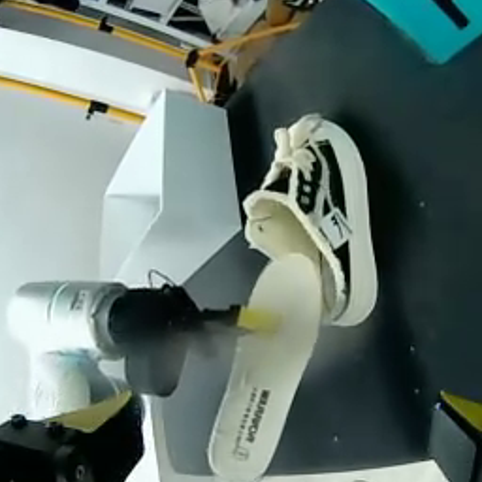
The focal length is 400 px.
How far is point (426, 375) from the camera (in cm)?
35.3
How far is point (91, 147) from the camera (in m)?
1.863
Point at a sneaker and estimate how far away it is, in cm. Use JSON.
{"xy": [309, 209], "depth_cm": 38.9}
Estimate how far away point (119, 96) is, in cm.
214.0
